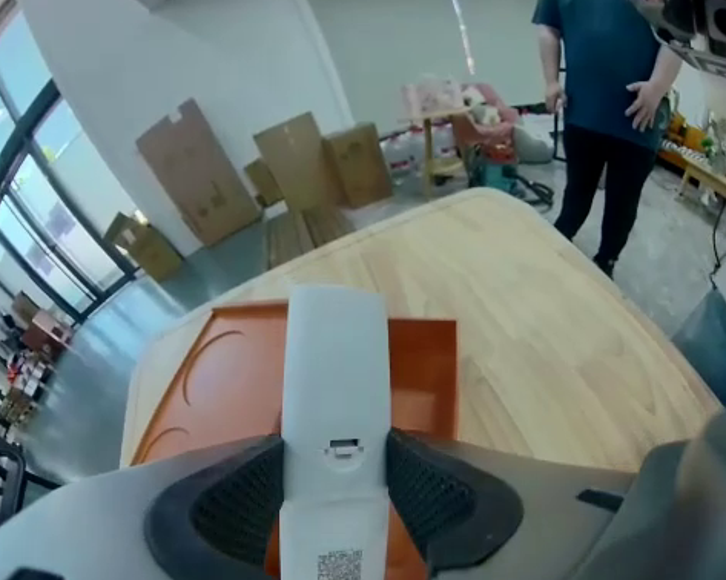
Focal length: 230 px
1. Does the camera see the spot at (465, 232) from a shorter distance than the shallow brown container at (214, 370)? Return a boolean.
False
